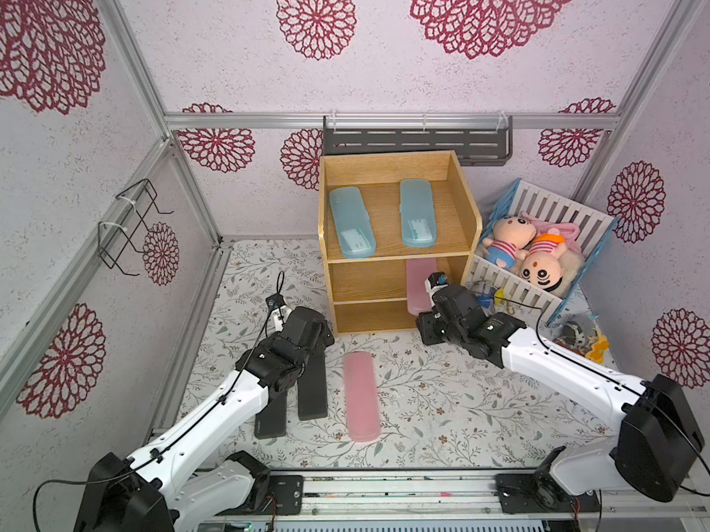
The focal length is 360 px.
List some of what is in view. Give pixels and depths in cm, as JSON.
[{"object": "orange plush doll black hair", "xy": [542, 267], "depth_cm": 97.3}, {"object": "pink plush pig doll", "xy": [511, 234], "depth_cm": 105.0}, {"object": "aluminium base rail", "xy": [379, 501], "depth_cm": 74.9}, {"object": "white and blue crib basket", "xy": [538, 246], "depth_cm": 103.7}]
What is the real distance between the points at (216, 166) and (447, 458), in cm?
99.8
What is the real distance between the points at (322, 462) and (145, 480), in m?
0.460
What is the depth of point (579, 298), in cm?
108.9
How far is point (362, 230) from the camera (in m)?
0.780
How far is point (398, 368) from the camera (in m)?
0.941
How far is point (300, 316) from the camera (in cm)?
61.5
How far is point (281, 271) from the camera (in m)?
1.152
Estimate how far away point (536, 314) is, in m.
1.039
